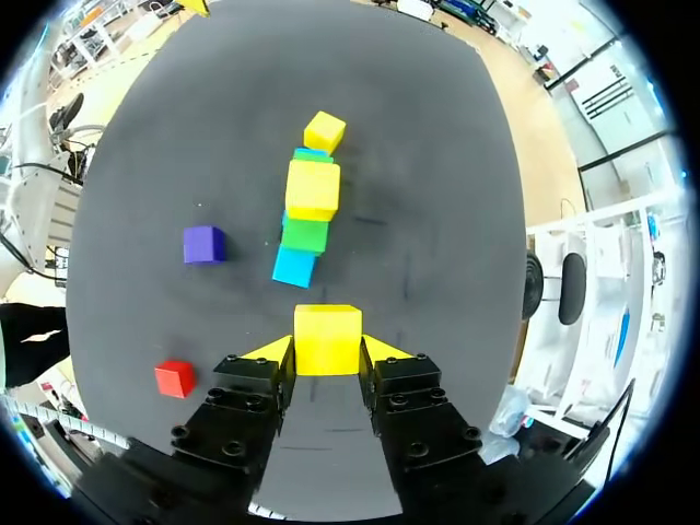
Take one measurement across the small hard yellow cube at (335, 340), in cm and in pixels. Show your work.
Actual size ≈ 3.0 cm
Edge pixels: (294, 340), (360, 340)
Apparent size = 360 − 294 = 66 px
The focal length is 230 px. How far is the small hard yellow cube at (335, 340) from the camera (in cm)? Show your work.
Distance from the camera = focal length × actual size / apparent size = 230 × 3.0 / 66 = 10.5 cm
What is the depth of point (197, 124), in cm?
20.8
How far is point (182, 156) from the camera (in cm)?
20.3
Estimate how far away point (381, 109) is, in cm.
24.3
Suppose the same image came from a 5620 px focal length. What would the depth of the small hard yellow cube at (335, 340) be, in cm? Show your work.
Distance from the camera = focal length × actual size / apparent size = 5620 × 3.0 / 66 = 255.5 cm
